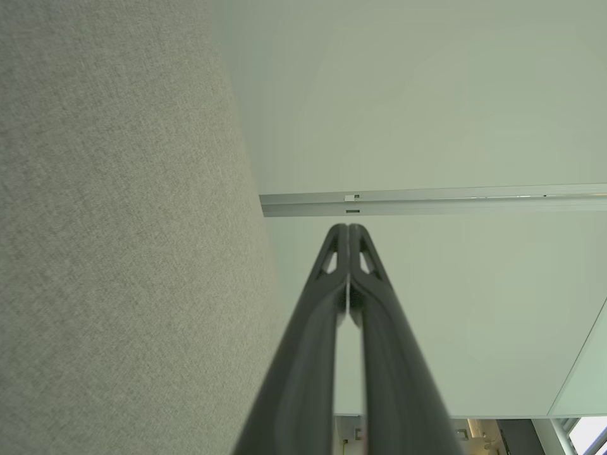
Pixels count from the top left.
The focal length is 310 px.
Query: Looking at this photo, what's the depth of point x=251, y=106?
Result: The depth is 671 mm.
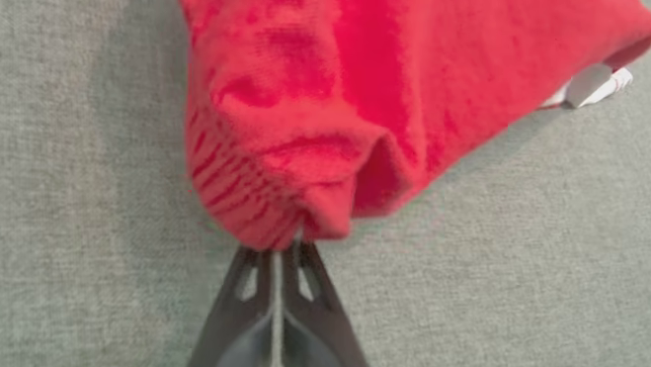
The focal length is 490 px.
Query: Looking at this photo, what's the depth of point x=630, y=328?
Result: The depth is 201 mm.
